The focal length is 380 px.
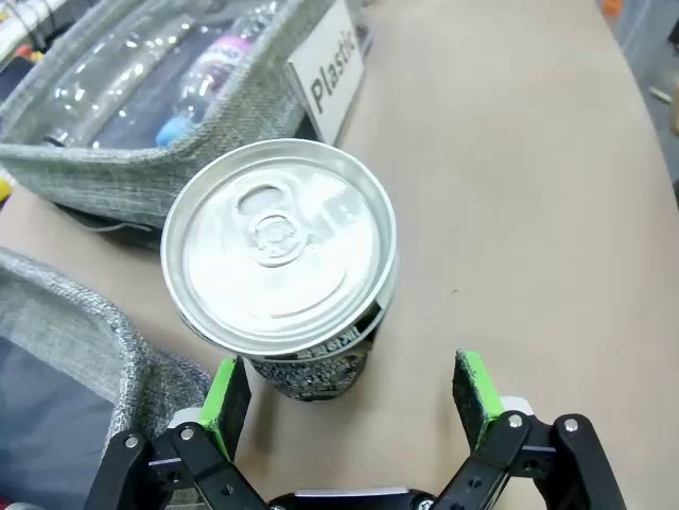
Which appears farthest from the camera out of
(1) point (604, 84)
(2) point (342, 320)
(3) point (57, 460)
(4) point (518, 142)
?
(1) point (604, 84)

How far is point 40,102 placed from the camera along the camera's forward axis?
0.219 m

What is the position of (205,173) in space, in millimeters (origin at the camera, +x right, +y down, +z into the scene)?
(-34, -22, 90)

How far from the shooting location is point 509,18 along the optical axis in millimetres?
368

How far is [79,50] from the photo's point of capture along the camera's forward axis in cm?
23.9

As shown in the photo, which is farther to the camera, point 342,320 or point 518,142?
point 518,142

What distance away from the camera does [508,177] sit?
0.824 feet

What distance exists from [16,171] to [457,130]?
0.318 metres

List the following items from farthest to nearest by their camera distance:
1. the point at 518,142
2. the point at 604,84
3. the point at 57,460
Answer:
the point at 604,84
the point at 518,142
the point at 57,460

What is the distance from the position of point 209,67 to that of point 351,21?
120 millimetres

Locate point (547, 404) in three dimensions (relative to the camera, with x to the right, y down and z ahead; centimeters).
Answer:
(11.4, 7.7, 18.1)

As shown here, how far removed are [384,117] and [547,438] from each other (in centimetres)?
25.2

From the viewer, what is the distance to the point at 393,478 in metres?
0.169

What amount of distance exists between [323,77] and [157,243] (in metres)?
0.152

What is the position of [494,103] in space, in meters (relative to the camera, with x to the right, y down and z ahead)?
(0.131, -0.136, 0.289)

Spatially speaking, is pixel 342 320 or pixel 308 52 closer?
pixel 342 320

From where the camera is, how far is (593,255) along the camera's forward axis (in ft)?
0.728

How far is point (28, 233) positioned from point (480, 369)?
13.23 inches

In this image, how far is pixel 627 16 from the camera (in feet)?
3.363

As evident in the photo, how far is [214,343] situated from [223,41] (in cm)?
24.8

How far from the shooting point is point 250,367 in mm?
197

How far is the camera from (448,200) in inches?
9.58
